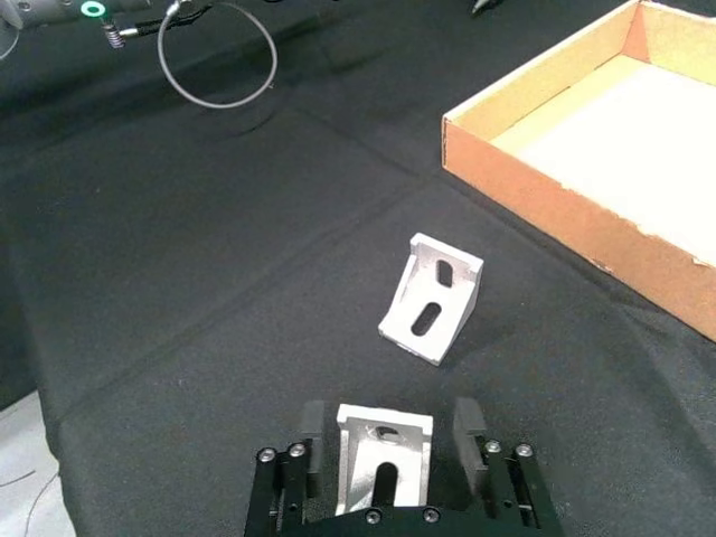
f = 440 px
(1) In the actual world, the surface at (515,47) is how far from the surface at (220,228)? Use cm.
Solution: roughly 29.7 cm
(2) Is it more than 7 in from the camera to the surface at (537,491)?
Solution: no
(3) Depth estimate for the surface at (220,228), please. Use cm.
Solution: roughly 28.7 cm
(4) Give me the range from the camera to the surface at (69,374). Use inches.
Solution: roughly 9.2 in
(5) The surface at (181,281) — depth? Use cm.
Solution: roughly 26.4 cm
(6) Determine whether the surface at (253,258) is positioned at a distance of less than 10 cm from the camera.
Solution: no
